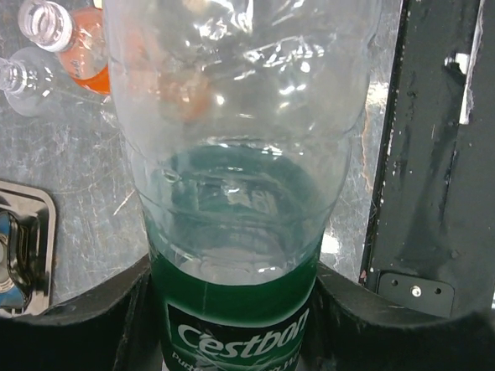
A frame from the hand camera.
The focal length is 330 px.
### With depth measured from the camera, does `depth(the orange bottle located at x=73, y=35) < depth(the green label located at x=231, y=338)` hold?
no

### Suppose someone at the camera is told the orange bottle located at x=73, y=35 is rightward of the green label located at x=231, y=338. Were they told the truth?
no

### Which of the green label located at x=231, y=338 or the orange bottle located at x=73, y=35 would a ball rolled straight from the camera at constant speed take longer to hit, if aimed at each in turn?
the orange bottle

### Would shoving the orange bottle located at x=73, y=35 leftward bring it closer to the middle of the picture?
no

